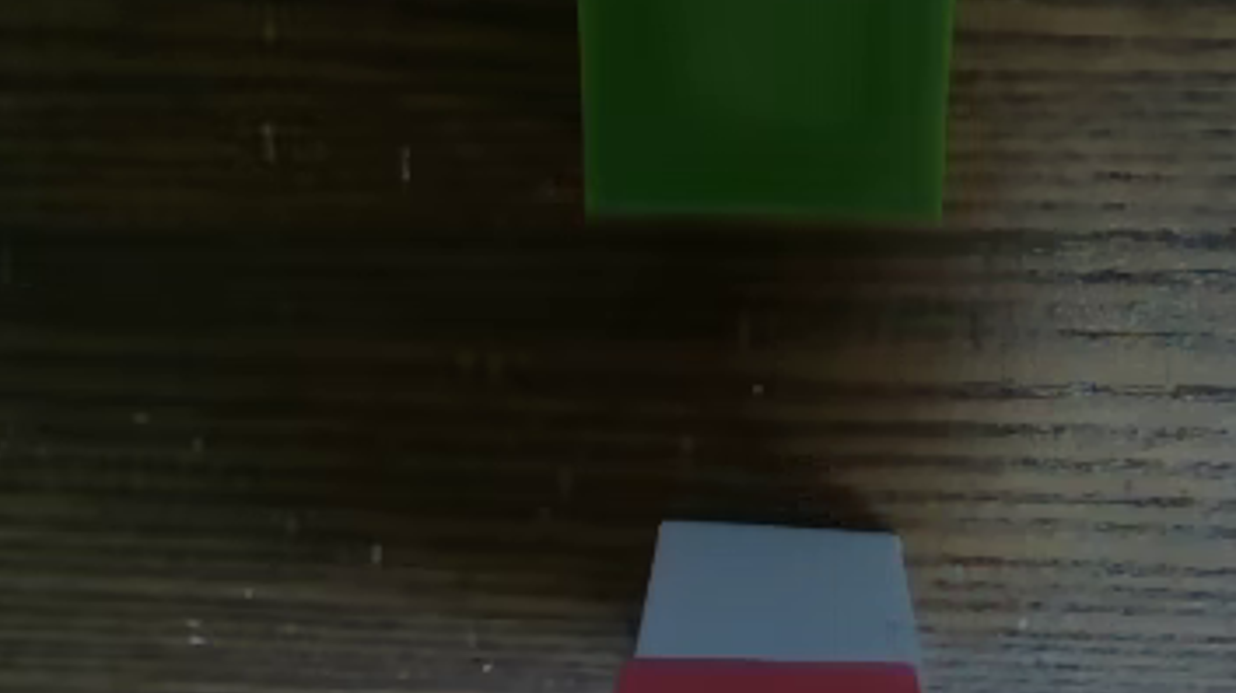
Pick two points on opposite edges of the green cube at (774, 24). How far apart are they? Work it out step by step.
Physical size ≈ 2.6 cm
Endpoints: (579, 24), (950, 24)
Size in pixels = 950 - 579 = 371 px
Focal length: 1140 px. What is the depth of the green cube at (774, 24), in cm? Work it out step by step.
Depth = focal length * physical size / size in pixels = 1140 * 2.6 / 371 = 8.0 cm
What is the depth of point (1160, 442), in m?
0.117
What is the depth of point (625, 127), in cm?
8.3
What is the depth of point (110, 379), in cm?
11.6
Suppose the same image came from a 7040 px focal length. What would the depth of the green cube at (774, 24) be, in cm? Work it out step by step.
Depth = focal length * physical size / size in pixels = 7040 * 2.6 / 371 = 49.3 cm
